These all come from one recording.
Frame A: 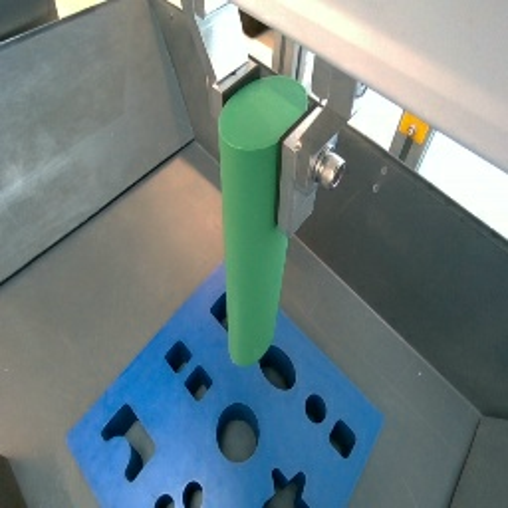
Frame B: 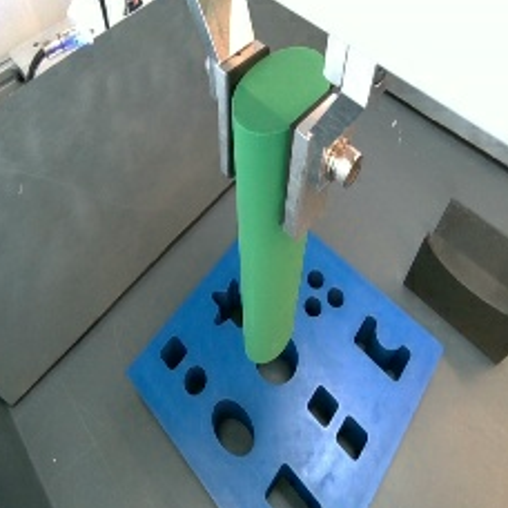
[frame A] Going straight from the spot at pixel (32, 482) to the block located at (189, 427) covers 17.6 centimeters.
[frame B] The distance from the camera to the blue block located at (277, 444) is 31.7 centimeters.
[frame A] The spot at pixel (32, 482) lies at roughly 32.3 centimeters from the camera.
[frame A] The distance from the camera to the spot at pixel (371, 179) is 38.3 centimeters.
